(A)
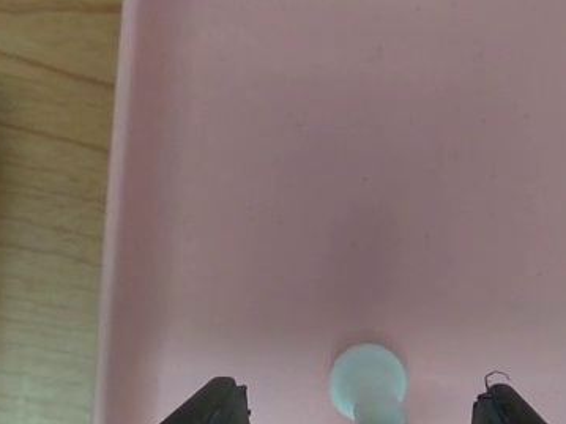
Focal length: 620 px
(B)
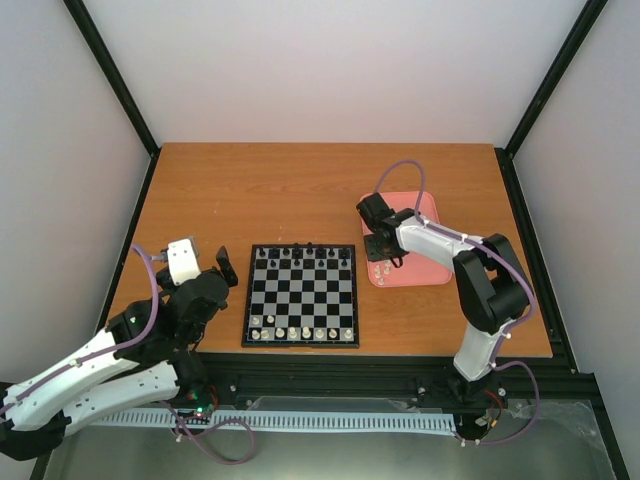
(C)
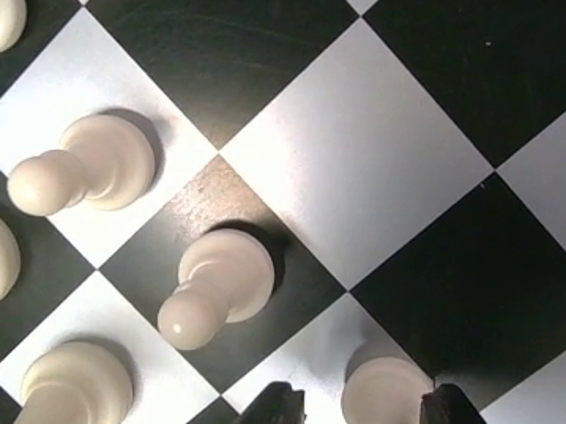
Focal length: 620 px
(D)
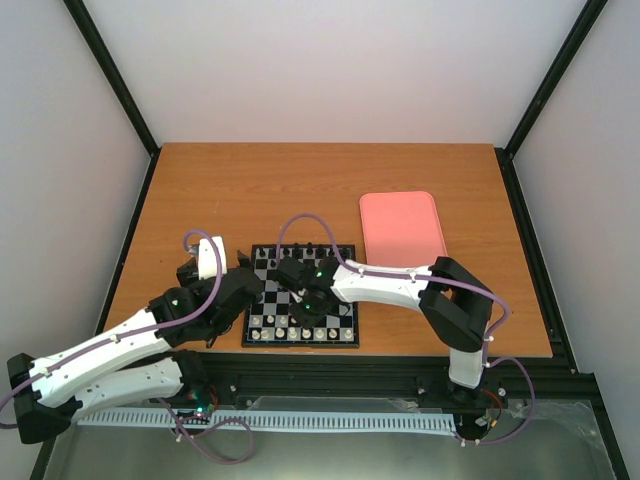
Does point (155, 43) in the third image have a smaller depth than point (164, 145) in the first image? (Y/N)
Y
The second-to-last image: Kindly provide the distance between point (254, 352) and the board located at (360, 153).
40 mm
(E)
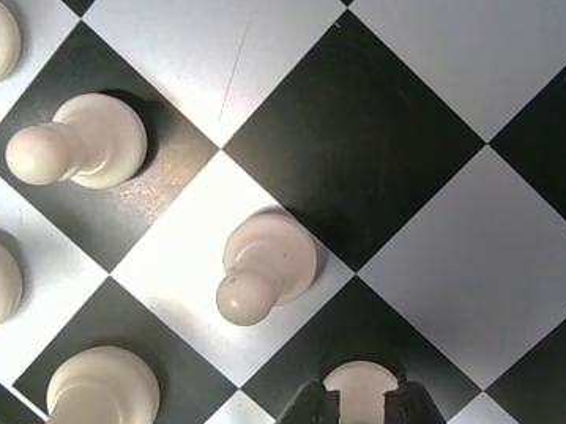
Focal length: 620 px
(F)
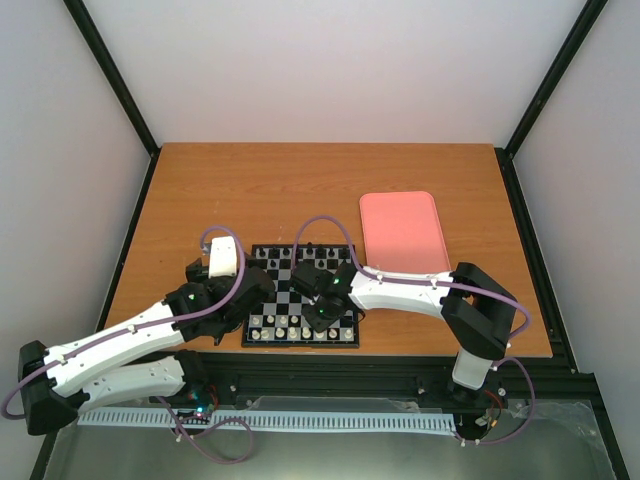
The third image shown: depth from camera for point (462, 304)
100 mm
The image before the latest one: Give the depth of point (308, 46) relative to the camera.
100 mm
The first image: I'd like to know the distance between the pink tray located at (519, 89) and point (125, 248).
83 mm
